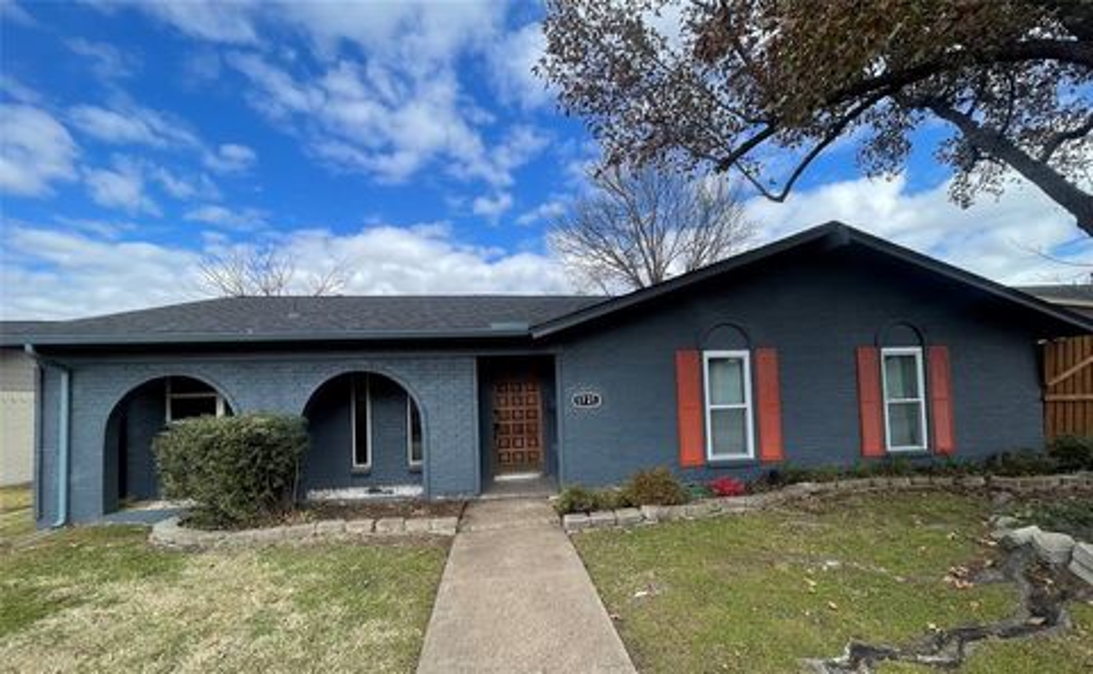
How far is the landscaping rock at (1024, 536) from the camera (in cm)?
592.6
